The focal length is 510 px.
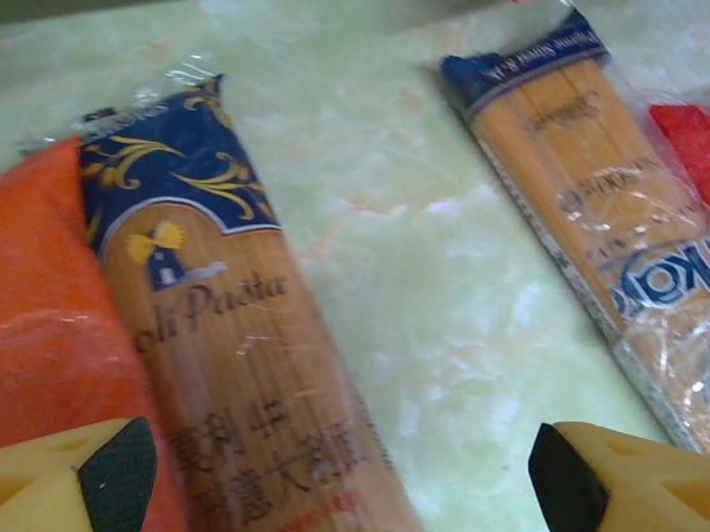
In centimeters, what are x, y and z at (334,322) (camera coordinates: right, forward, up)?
(-0.8, 19.8, -2.2)

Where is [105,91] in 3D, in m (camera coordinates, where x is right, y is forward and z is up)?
(-0.108, 0.216, 0.076)

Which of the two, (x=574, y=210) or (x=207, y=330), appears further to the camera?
(x=574, y=210)

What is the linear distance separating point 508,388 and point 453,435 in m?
0.030

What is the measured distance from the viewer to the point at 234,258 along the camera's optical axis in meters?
0.163

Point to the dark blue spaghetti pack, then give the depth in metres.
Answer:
[238, 358], 0.153 metres

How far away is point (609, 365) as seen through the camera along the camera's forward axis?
213mm

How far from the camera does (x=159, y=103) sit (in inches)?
7.14

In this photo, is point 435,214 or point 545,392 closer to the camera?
point 545,392

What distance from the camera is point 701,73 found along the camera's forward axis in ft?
0.956

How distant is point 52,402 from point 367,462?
0.289 ft

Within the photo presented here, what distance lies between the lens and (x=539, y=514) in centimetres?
18.7

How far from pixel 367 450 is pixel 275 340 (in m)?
0.044

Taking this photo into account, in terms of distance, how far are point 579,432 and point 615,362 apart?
14.8 cm

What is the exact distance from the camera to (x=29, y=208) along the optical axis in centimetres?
14.0

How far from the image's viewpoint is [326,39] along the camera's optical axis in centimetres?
24.9

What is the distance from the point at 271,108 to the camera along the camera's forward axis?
0.749 feet

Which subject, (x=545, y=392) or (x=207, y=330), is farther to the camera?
(x=545, y=392)
